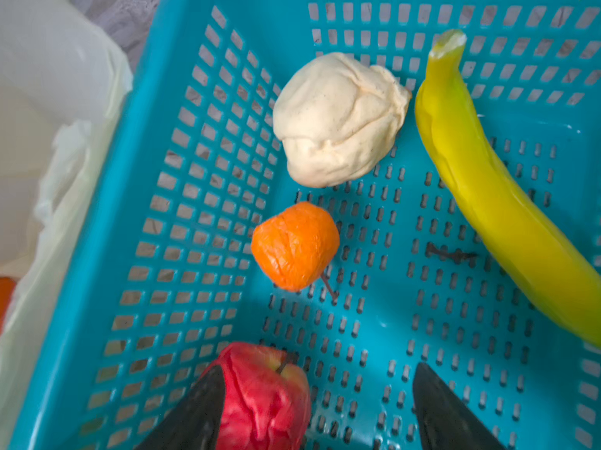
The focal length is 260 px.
Query: After turning this image a quarter turn clockwise, is the small orange @ (295, 245) above or below the yellow banana?
Result: Above
Query: Would the part of the teal perforated basket @ (581, 71) survive a crop that discards the right half of the image?
Result: No
Query: If a scanner moves across this frame right to left, which of the yellow banana or the small orange @ (295, 245) gets scanned earlier?
Result: The yellow banana
